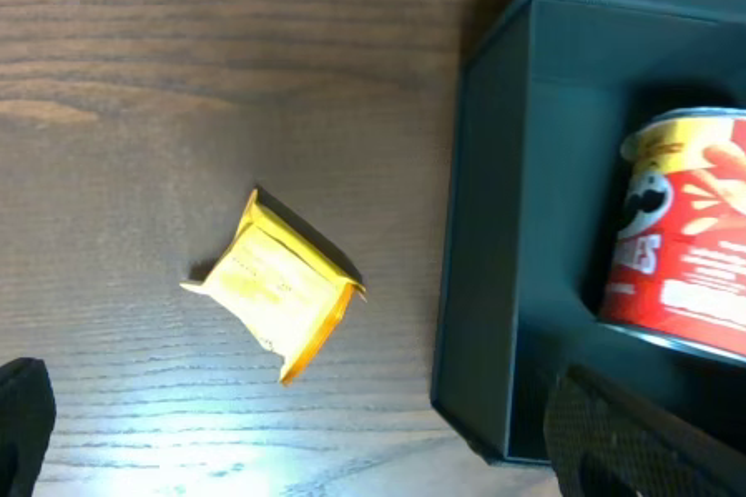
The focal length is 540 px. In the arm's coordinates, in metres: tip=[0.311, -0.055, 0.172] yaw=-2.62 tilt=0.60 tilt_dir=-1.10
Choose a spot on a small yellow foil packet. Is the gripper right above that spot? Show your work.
Small yellow foil packet: at (276, 281)
Going straight down, the gripper lands at: (281, 321)
Error right in the picture ≈ -0.003 m
Error up in the picture ≈ 0.019 m
Picture right, in the arm's axes = (cos(yaw), sin(yaw)) = (cos(-2.62), sin(-2.62)) = (-0.867, -0.498)
Picture up, in the arm's axes = (-sin(yaw), cos(yaw)) = (0.498, -0.867)
Move = error right × picture right + error up × picture up = -0.003 × (-0.867, -0.498) + 0.019 × (0.498, -0.867) = (0.012, -0.015) m
New position = tip + move = (0.311, -0.055) + (0.012, -0.015) = (0.323, -0.070) m
Distance to move = √(0.012² + (-0.015)²) = 0.019 m
Lined up (within 0.02 m)? 0.019 < 0.02, so yes
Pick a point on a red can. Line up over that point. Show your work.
Red can: at (721, 158)
Going straight down, the gripper lands at: (281, 321)
Error right in the picture ≈ 0.187 m
Error up in the picture ≈ 0.072 m
Picture right, in the arm's axes = (cos(yaw), sin(yaw)) = (cos(-2.62), sin(-2.62)) = (-0.867, -0.498)
Picture up, in the arm's axes = (-sin(yaw), cos(yaw)) = (0.498, -0.867)
Move = error right × picture right + error up × picture up = 0.187 × (-0.867, -0.498) + 0.072 × (0.498, -0.867) = (-0.126, -0.156) m
New position = tip + move = (0.311, -0.055) + (-0.126, -0.156) = (0.185, -0.211) m
Distance to move = √((-0.126)² + (-0.156)²) = 0.201 m
Lined up to begin with (within 0.02 m)? 0.201 ≥ 0.02, so no
